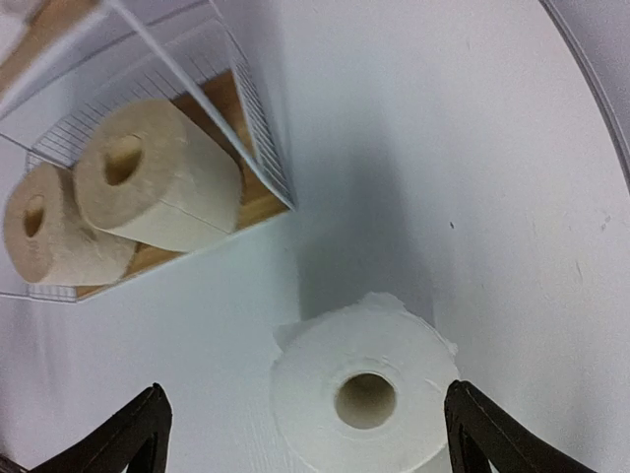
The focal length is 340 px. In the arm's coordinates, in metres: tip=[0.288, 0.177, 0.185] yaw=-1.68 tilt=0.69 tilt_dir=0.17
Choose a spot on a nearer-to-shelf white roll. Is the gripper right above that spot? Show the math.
Nearer-to-shelf white roll: pixel (364, 389)
Where the gripper would land: (342, 361)
Gap right in the image ≈ 0.011 m
Gap up in the image ≈ -0.019 m
Image right, in the arm's axes = (cos(yaw), sin(yaw)) = (cos(-1.68), sin(-1.68)) = (-0.109, -0.994)
Image up, in the arm's axes = (-sin(yaw), cos(yaw)) = (0.994, -0.109)
Move = gap right × image right + gap up × image up = 0.011 × (-0.109, -0.994) + (-0.019) × (0.994, -0.109) = (-0.020, -0.009) m
New position = tip + move = (0.288, 0.177) + (-0.020, -0.009) = (0.268, 0.168) m
Distance to move = √((-0.020)² + (-0.009)²) = 0.022 m
Lined up (within 0.02 m)? 0.022 ≥ 0.02, so no
